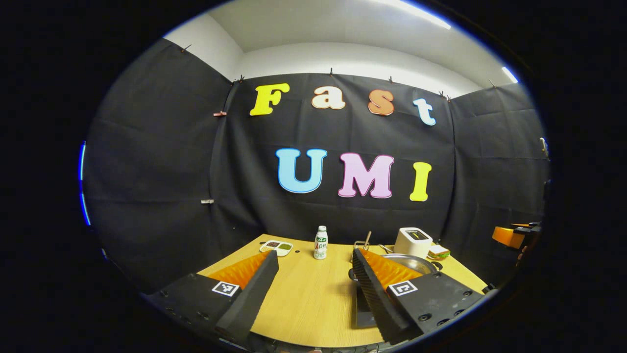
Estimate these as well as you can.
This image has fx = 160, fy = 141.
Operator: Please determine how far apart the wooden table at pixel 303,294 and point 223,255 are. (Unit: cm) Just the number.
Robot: 92.5
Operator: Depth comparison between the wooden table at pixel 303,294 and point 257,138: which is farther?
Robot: point 257,138
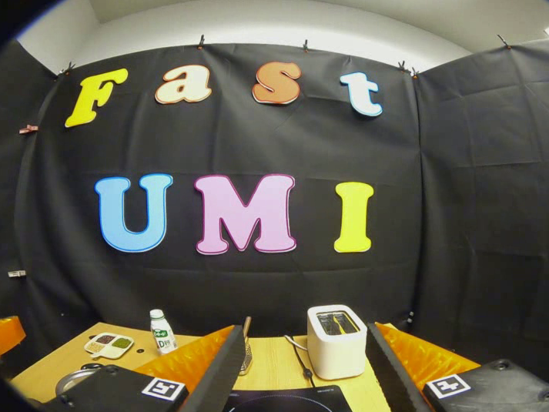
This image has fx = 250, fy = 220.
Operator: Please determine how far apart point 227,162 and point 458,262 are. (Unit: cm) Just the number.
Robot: 109.1
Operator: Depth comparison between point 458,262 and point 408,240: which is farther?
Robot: point 408,240
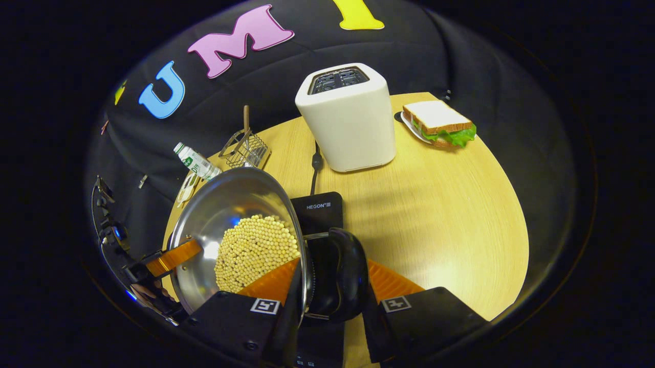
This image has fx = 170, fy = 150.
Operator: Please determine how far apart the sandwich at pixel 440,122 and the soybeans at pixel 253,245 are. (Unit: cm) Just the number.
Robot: 37.8
